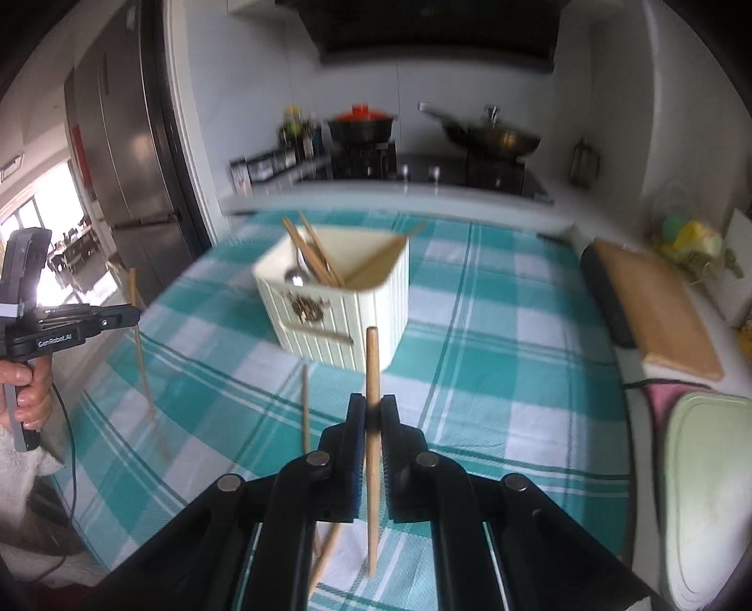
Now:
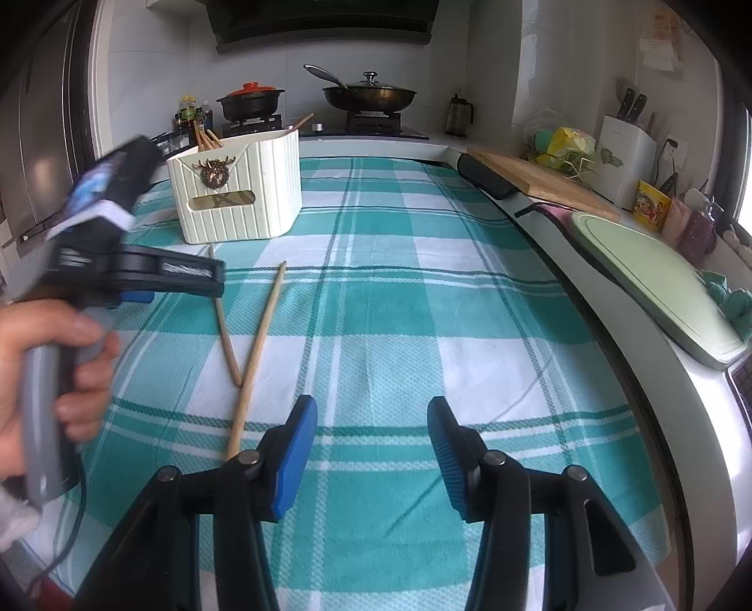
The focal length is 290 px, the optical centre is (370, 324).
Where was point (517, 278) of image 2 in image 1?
[591, 474]
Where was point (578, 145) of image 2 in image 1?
[705, 246]
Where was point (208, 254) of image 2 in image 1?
[302, 382]
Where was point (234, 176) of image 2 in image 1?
[330, 317]
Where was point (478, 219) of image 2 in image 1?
[586, 364]
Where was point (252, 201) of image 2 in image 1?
[350, 343]
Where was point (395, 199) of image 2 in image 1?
[508, 322]
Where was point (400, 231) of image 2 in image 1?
[501, 389]
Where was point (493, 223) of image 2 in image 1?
[600, 371]
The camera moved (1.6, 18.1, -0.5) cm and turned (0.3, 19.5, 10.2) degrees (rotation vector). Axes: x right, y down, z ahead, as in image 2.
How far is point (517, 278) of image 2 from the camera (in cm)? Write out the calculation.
In image 1: (591, 474)
Lens distortion: too large to triangulate
Depth by eye ≈ 29.4 cm
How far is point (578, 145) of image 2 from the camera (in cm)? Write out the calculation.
In image 1: (705, 246)
Lens distortion: too large to triangulate
Depth by eye ≈ 49.0 cm
